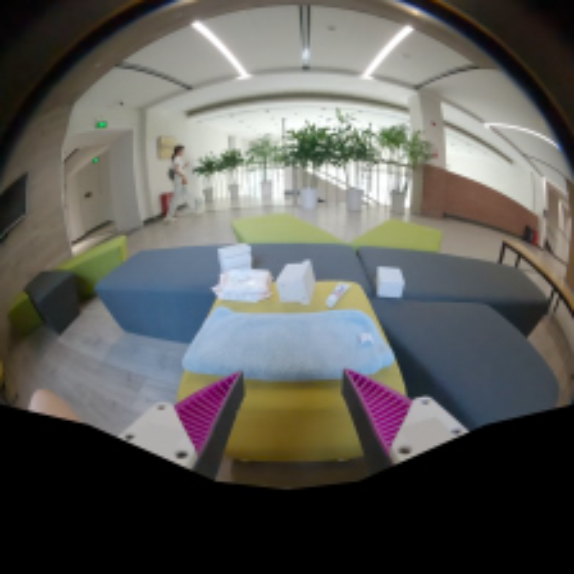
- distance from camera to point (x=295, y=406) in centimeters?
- 31.6 centimeters
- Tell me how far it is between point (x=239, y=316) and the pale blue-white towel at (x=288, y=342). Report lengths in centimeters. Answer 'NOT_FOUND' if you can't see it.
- 13.6 centimeters
